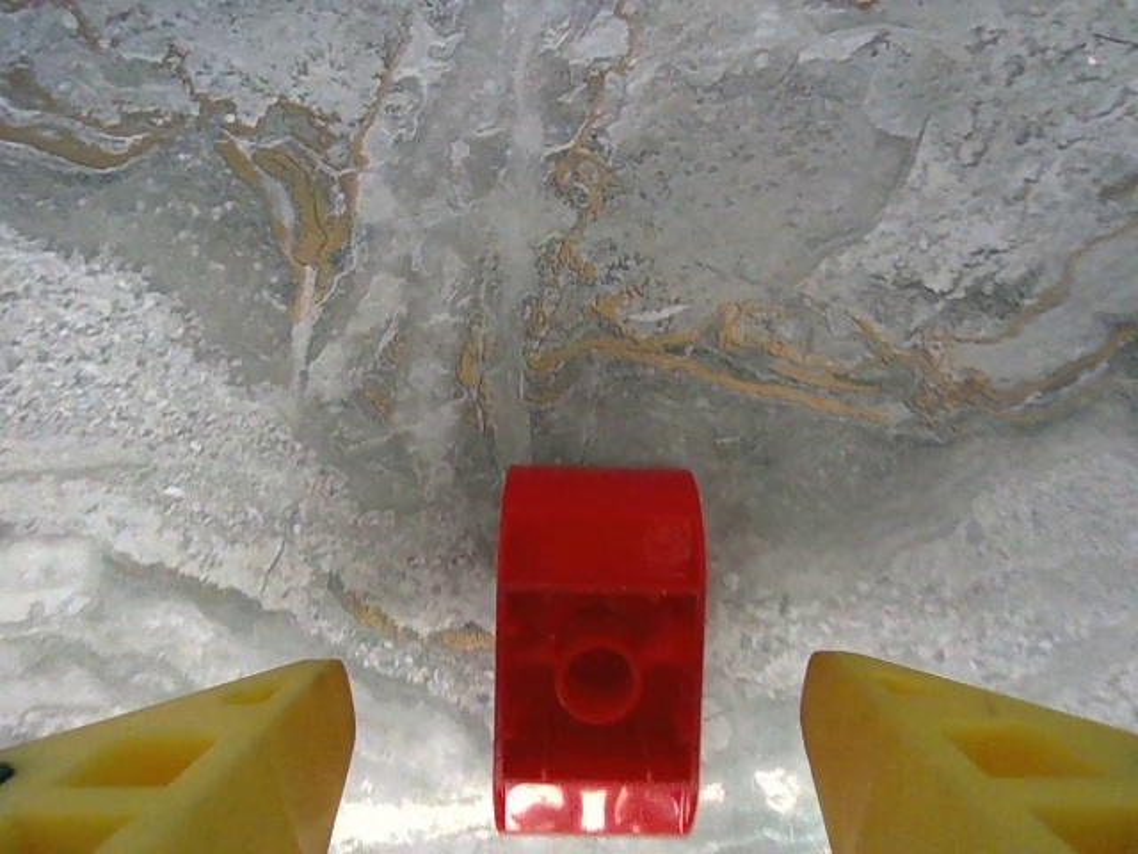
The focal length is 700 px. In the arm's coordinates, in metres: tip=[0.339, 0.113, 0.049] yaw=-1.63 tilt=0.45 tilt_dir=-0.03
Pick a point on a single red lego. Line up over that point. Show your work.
Single red lego: pixel (600, 650)
Going straight down, the gripper lands at: (579, 679)
Offset right in the picture ~ 0.003 m
Offset up in the picture ~ 0.004 m
Picture right, in the arm's axes = (cos(yaw), sin(yaw)) = (cos(-1.63), sin(-1.63)) = (-0.059, -0.998)
Picture up, in the arm's axes = (-sin(yaw), cos(yaw)) = (0.998, -0.059)
Move = offset right * picture right + offset up * picture up = 0.003 * (-0.059, -0.998) + 0.004 * (0.998, -0.059) = (0.004, -0.003) m
New position = tip + move = (0.339, 0.113) + (0.004, -0.003) = (0.343, 0.110) m
Distance to move = sqrt(0.004**2 + (-0.003)**2) = 0.005 m
Lined up before the move (within 0.02 m)? 0.005 < 0.02, so yes
